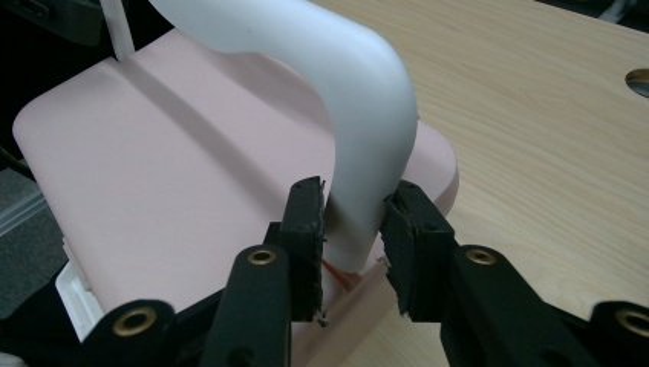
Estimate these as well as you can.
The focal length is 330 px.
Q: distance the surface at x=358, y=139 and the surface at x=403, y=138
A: 0.010 m
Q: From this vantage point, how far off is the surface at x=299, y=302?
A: 0.075 m
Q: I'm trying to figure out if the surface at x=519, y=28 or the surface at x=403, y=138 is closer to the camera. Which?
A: the surface at x=403, y=138
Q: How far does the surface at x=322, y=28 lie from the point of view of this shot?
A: 0.075 m
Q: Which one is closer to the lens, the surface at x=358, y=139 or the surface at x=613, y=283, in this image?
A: the surface at x=358, y=139
